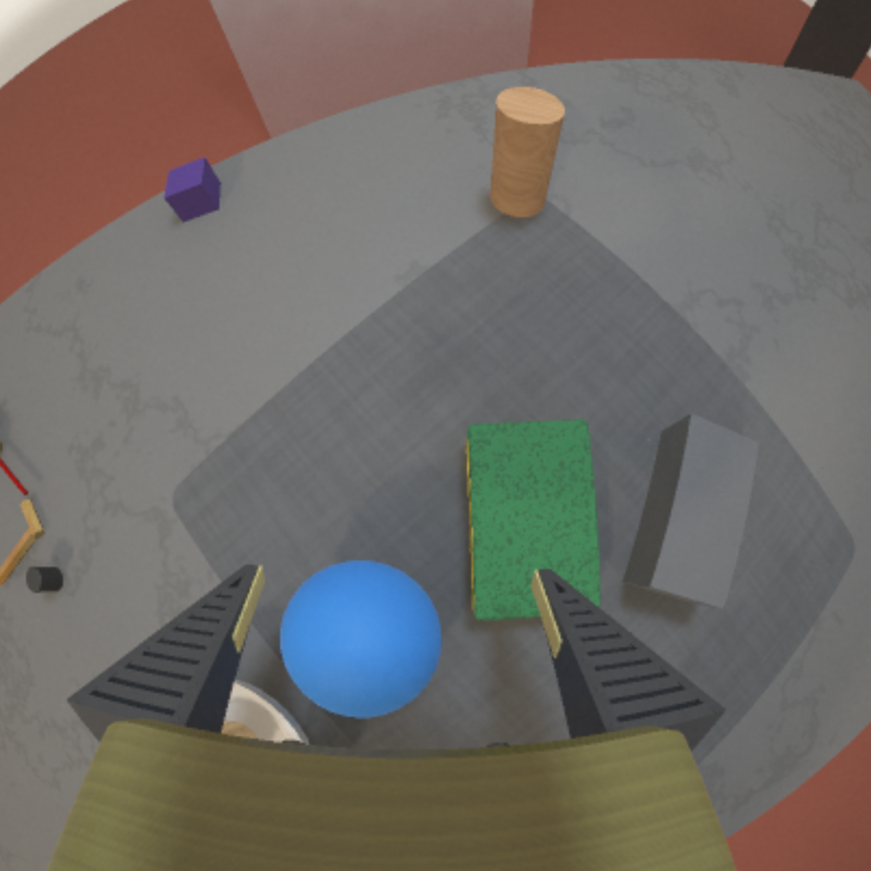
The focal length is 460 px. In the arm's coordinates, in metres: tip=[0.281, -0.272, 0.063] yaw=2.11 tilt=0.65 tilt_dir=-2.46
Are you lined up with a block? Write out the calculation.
Block: at (693, 513)
Where the gripper would land if lowered vertically: (416, 567)
Gap right in the picture ≈ 0.126 m
Gap up in the picture ≈ 0.019 m
Picture right, in the arm's axes = (cos(yaw), sin(yaw)) = (cos(2.11), sin(2.11)) = (-0.513, 0.858)
Picture up, in the arm's axes = (-sin(yaw), cos(yaw)) = (-0.858, -0.513)
Move = gap right × picture right + gap up × picture up = 0.126 × (-0.513, 0.858) + 0.019 × (-0.858, -0.513) = (-0.081, 0.098) m
New position = tip + move = (0.281, -0.272) + (-0.081, 0.098) = (0.200, -0.174) m
Distance to move = √((-0.081)² + 0.098²) = 0.127 m
Lined up (within 0.02 m)? 0.127 ≥ 0.02, so no
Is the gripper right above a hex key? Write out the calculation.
Hex key: at (24, 546)
Where the gripper would land if lowered vertically: (416, 567)
Gap right in the picture ≈ -0.263 m
Gap up in the picture ≈ -0.009 m, after correcting for the viewing angle (in raw pixels, the point is above the landing spot)
Picture right, in the arm's axes = (cos(yaw), sin(yaw)) = (cos(2.11), sin(2.11)) = (-0.513, 0.858)
Picture up, in the arm's axes = (-sin(yaw), cos(yaw)) = (-0.858, -0.513)
Move = gap right × picture right + gap up × picture up = -0.263 × (-0.513, 0.858) + (-0.009) × (-0.858, -0.513) = (0.143, -0.221) m
New position = tip + move = (0.281, -0.272) + (0.143, -0.221) = (0.424, -0.493) m
Distance to move = √(0.143² + (-0.221)²) = 0.263 m
Lined up (within 0.02 m)? 0.263 ≥ 0.02, so no
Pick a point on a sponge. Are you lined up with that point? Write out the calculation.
Sponge: at (531, 513)
Where the gripper would land if lowered vertically: (416, 567)
Gap right in the picture ≈ 0.051 m
Gap up in the picture ≈ 0.023 m
Picture right, in the arm's axes = (cos(yaw), sin(yaw)) = (cos(2.11), sin(2.11)) = (-0.513, 0.858)
Picture up, in the arm's axes = (-sin(yaw), cos(yaw)) = (-0.858, -0.513)
Move = gap right × picture right + gap up × picture up = 0.051 × (-0.513, 0.858) + 0.023 × (-0.858, -0.513) = (-0.046, 0.032) m
New position = tip + move = (0.281, -0.272) + (-0.046, 0.032) = (0.235, -0.240) m
Distance to move = √((-0.046)² + 0.032²) = 0.056 m
Lined up (within 0.02 m)? 0.056 ≥ 0.02, so no
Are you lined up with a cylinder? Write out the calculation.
Cylinder: at (524, 148)
Where the gripper would land if lowered vertically: (416, 567)
Gap right in the picture ≈ 0.060 m
Gap up in the picture ≈ 0.202 m
Picture right, in the arm's axes = (cos(yaw), sin(yaw)) = (cos(2.11), sin(2.11)) = (-0.513, 0.858)
Picture up, in the arm's axes = (-sin(yaw), cos(yaw)) = (-0.858, -0.513)
Move = gap right × picture right + gap up × picture up = 0.060 × (-0.513, 0.858) + 0.202 × (-0.858, -0.513) = (-0.204, -0.052) m
New position = tip + move = (0.281, -0.272) + (-0.204, -0.052) = (0.077, -0.324) m
Distance to move = √((-0.204)² + (-0.052)²) = 0.211 m
Lined up (within 0.02 m)? 0.211 ≥ 0.02, so no
